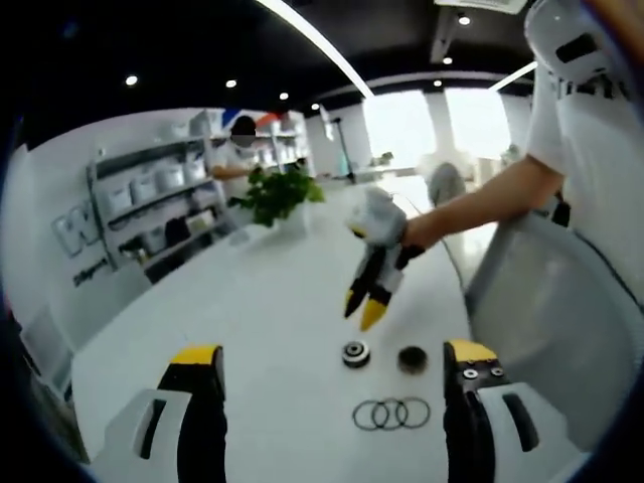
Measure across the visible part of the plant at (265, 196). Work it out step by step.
Physical size ≈ 30.2 cm
Edges: (242, 208), (307, 177)
Apparent size = sqrt((307 - 242)^2 + (208 - 177)^2) = 72 px
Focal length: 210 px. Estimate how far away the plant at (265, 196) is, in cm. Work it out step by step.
Distance = focal length * physical size / apparent size = 210 * 30.2 / 72 = 88.1 cm
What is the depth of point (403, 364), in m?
0.241
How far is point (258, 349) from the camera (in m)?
0.345
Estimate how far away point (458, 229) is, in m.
0.309
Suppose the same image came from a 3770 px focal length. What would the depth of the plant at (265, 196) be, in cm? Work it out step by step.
Distance = focal length * physical size / apparent size = 3770 * 30.2 / 72 = 1581.3 cm
